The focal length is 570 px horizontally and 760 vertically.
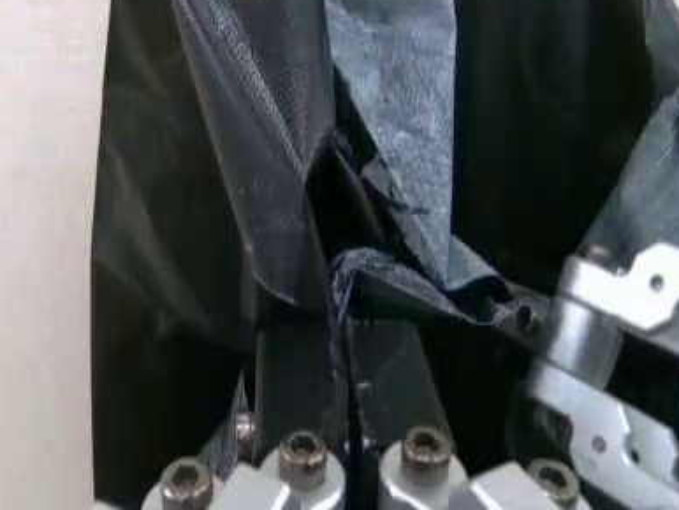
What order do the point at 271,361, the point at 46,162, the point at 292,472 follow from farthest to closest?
the point at 46,162 > the point at 271,361 > the point at 292,472

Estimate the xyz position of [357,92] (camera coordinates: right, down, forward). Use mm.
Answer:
(4, -28, 135)

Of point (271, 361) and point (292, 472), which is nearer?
point (292, 472)

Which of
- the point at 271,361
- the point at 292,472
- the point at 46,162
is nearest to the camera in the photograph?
the point at 292,472

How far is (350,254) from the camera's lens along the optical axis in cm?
13.4

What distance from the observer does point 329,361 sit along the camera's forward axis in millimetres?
116

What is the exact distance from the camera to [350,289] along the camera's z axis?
13.1 cm

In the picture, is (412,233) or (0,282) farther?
(0,282)

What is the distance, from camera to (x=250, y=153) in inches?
4.74

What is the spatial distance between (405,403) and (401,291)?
0.03 metres

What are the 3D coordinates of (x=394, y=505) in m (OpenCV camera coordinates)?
(0.009, 0.030, 0.090)

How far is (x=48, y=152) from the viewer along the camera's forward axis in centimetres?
22.5

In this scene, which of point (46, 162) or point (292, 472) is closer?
point (292, 472)

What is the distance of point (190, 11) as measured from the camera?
11.8 cm

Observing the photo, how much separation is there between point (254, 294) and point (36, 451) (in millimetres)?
205

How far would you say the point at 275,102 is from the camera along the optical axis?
0.12m

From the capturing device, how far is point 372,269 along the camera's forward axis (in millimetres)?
135

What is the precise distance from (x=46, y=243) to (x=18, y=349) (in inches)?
1.70

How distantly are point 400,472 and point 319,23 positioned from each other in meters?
0.07

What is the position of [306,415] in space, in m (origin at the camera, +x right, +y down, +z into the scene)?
(-0.006, 0.022, 0.103)

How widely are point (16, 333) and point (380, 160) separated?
0.20 metres

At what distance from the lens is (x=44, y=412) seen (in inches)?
10.26

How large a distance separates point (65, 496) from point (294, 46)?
24.4 centimetres
